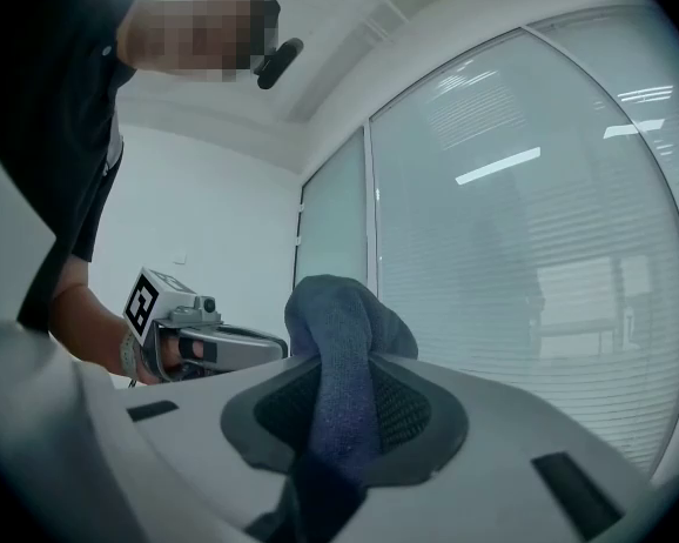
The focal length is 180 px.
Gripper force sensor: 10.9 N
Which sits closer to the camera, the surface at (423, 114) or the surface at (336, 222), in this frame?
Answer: the surface at (423, 114)
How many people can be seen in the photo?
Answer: One person
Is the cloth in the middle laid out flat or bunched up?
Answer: Bunched up
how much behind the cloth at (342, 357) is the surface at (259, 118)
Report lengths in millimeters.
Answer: ~1420 mm
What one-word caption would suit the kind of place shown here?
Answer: Office
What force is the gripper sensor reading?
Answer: 10.9 N
